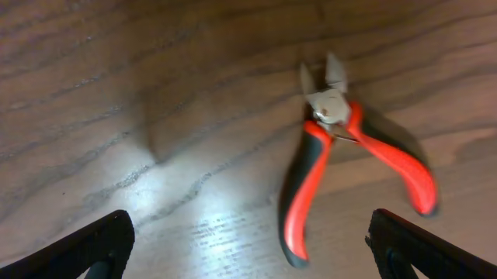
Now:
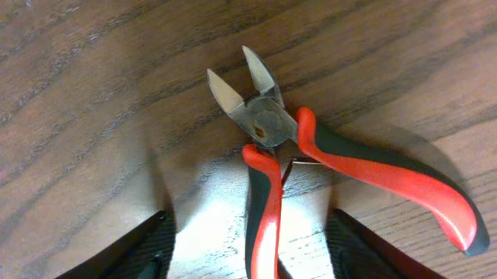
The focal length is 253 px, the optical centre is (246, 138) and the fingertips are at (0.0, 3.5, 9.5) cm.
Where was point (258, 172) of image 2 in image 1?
[315, 138]
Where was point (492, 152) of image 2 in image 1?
[450, 153]
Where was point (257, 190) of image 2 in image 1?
[310, 148]
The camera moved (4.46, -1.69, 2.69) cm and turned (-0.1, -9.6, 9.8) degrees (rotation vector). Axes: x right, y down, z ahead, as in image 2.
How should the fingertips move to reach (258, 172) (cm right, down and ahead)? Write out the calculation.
In image 1: (315, 138)
Lens distortion: small
Corrected for the turn = (315, 138) rotated by (0.1, 9.6, -9.8) degrees = (362, 121)
Parallax in x = 362 - 258 = 104 px
Pixels from centre = 362 - 246 = 116 px
Depth = (focal length * move right - pixels from centre * move ahead) / parallax = (253 * 4.46 - 116 * 2.69) / 104 = (1128.38 - 312.04) / 104 = 816.34 / 104 = 7.8 cm
Right of the camera = (x - centre x) * depth / focal length = (258 - 246) * 7.8 / 253 = 0.4 cm
Down from the camera = (y - centre y) * depth / focal length = (172 - 138) * 7.8 / 253 = 1.0 cm
From the fingertips = (right, down, depth) - fingertips = (0.4, 1.0, 7.8) - (0.0, 3.5, 9.5) = (0.4, -2.5, -1.7) cm
Between the fingers? no
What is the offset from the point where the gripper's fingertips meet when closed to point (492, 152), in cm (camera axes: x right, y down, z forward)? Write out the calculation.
In image 1: (450, 153)
Lens distortion: small
Corrected for the turn = (450, 153) rotated by (0.1, 9.6, -9.8) degrees = (531, 110)
Parallax in y = 110 - 152 = -42 px
Pixels from centre = 110 - 138 = -28 px
Depth = (focal length * move down - pixels from centre * move ahead) / parallax = (253 * (-1.69) - (-28) * 2.69) / (-42) = (-427.57 - (-75.32)) / (-42) = -352.25 / (-42) = 8.4 cm
Right of the camera = (x - centre x) * depth / focal length = (492 - 246) * 8.4 / 253 = 8.2 cm
Down from the camera = (y - centre y) * depth / focal length = (152 - 138) * 8.4 / 253 = 0.5 cm
From the fingertips = (right, down, depth) - fingertips = (8.2, 0.5, 8.4) - (0.0, 3.5, 9.5) = (8.2, -3.0, -1.1) cm
Between the fingers? no
